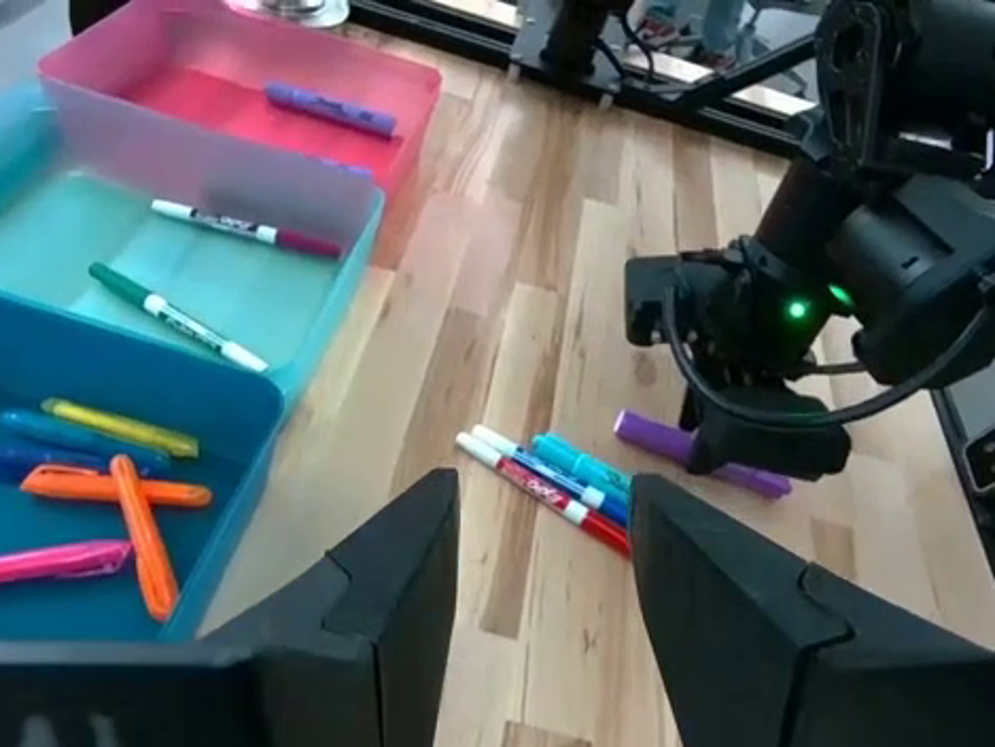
Q1. Which side of the red marker at x=516, y=474 needs a block so the pink marker at x=92, y=559 can't slide sideways into it, right or left, from the camera's view?
A1. Left

Q2. Would a block dropped immediately to the image-left of the red marker at x=516, y=474 crowd the space between the red marker at x=516, y=474 and the pink marker at x=92, y=559?
A2. Yes

Q3. If the image were rotated by four quarter turns, would the orange marker at x=153, y=559 sit on the right or left?
A3. Left

